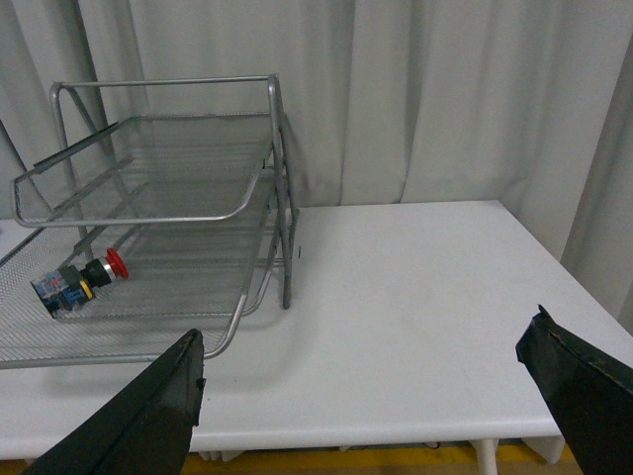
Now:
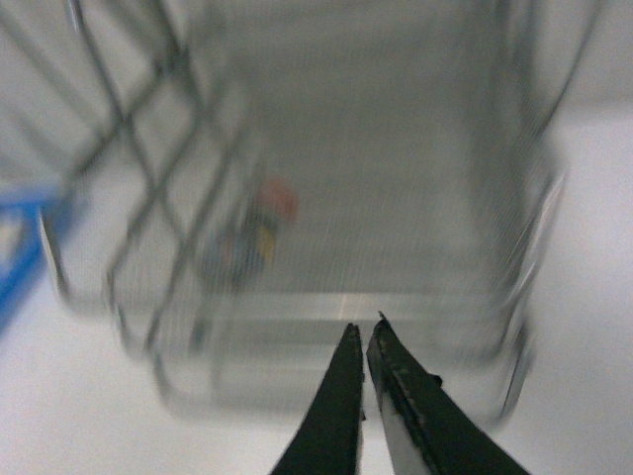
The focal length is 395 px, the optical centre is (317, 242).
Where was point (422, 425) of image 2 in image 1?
on the gripper
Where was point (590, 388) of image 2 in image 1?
[312, 316]
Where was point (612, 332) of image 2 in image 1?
[332, 295]
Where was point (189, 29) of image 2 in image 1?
[118, 122]
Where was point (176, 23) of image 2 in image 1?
[111, 117]
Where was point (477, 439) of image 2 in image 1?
on the gripper
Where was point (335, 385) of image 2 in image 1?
on the gripper
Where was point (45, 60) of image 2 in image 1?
[8, 125]
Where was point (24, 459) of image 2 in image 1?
out of view
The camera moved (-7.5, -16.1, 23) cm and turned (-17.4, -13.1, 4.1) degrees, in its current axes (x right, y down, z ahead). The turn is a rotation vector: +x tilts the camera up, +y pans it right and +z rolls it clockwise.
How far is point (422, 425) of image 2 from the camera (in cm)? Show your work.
Match in image 1: it moves with the camera, so can't triangulate
Depth ≈ 6.6 cm
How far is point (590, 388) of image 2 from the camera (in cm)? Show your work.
Match in image 1: (312, 316)
Lens distortion: small
Corrected for the turn = (312, 316) rotated by (17.4, 13.1, -4.1) degrees = (405, 192)
Shift in y = 192 - 388 = -196 px
Pixels from centre = 192 - 242 = -50 px
Depth = (focal length * move down - pixels from centre * move ahead) / shift = (395 * (-16.1) - (-50) * 23) / (-196) = (-6359.5 - (-1150)) / (-196) = -5209.5 / (-196) = 26.6 cm
